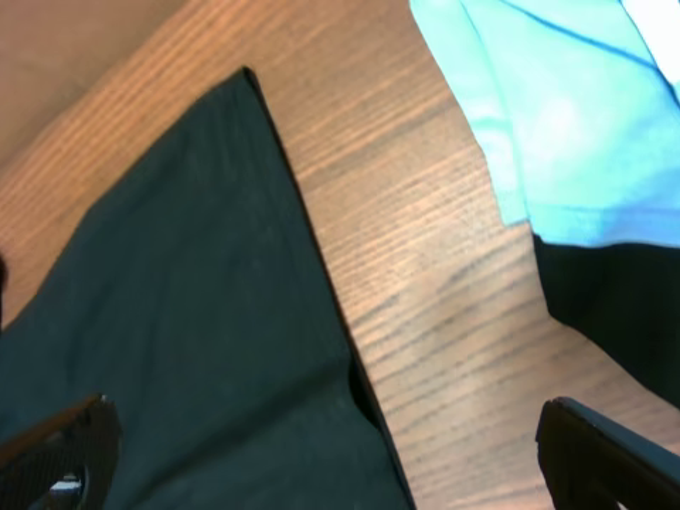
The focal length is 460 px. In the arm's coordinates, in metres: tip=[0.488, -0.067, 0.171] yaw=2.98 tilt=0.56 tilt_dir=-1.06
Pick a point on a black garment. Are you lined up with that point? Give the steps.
Black garment: at (679, 309)
Going straight down, the gripper lands at: (443, 316)
Offset right in the image ≈ 0.105 m
Offset up in the image ≈ 0.012 m
Image right, in the arm's axes = (cos(yaw), sin(yaw)) = (cos(2.98), sin(2.98)) = (-0.987, 0.161)
Image up, in the arm's axes = (-sin(yaw), cos(yaw)) = (-0.161, -0.987)
Move = offset right * image right + offset up * image up = 0.105 * (-0.987, 0.161) + 0.012 * (-0.161, -0.987) = (-0.106, 0.005) m
New position = tip + move = (0.488, -0.067) + (-0.106, 0.005) = (0.382, -0.062) m
Length of the move = sqrt((-0.106)^2 + 0.005^2) = 0.106 m
Lined up (within 0.02 m)? 0.106 >= 0.02, so no
